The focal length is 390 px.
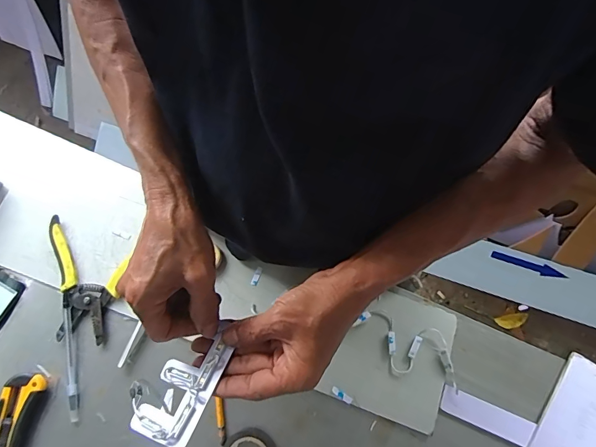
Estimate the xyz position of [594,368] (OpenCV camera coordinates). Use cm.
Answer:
(34.2, 16.8, 47.8)

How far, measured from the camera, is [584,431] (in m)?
0.454

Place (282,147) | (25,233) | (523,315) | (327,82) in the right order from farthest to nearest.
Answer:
1. (523,315)
2. (25,233)
3. (282,147)
4. (327,82)

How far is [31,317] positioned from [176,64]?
376mm

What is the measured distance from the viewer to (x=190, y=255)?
30.7cm

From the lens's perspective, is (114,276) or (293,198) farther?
(114,276)

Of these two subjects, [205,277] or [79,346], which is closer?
[205,277]

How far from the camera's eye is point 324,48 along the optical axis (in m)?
0.221

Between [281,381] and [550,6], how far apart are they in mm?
289

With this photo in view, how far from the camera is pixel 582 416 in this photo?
46.0cm

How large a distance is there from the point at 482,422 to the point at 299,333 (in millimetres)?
289

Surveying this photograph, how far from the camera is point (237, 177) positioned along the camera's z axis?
1.066 feet

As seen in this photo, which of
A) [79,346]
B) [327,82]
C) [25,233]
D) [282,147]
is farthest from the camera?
[25,233]

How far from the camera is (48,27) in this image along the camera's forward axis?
1.363 metres

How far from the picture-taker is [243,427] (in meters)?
0.441

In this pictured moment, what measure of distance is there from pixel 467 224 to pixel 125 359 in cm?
39.8

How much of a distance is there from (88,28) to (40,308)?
13.35 inches

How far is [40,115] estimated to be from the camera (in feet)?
4.674

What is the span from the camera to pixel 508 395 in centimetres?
46.7

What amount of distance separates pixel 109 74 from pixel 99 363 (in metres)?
0.330

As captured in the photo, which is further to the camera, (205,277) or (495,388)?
(495,388)

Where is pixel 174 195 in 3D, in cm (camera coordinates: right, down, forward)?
(-10.2, -2.3, 31.6)

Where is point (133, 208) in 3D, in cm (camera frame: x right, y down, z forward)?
(-22.9, -2.0, 53.1)
